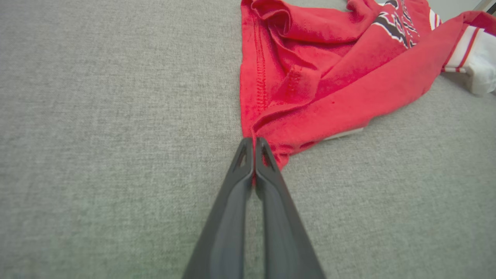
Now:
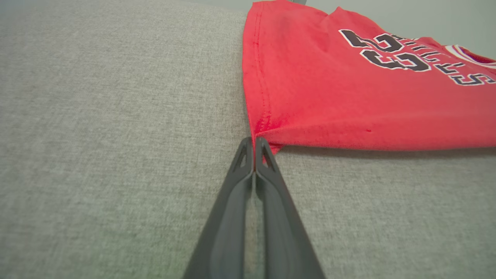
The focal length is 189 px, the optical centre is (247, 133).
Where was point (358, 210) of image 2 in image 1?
[230, 75]
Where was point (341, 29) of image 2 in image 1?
out of view
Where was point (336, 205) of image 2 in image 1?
[212, 72]
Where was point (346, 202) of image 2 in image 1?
[221, 70]
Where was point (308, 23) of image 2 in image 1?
out of view
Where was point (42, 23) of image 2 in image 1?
out of view
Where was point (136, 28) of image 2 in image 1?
out of view
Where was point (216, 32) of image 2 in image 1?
out of view
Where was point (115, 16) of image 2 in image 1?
out of view
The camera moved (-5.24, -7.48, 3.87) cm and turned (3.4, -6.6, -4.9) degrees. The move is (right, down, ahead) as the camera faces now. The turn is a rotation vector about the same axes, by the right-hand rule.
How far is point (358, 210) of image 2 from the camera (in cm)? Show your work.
Same point in image 1: (230, 75)
Lens distortion: small
Without the rotation = (230, 75) rotated by (-3.4, 6.6, 4.9) degrees = (256, 87)
Disparity in y = 87 - 210 = -123 px
Pixels from centre = 87 - 133 = -46 px
Depth = (focal length * move down - pixels from centre * move ahead) / disparity = (189 * (-7.48) - (-46) * 3.87) / (-123) = (-1413.72 - (-178.02)) / (-123) = -1235.7 / (-123) = 10.0 cm
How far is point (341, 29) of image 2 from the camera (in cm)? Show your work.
Same point in image 1: out of view, so can't triangulate
Estimated depth ~ 22.3 cm
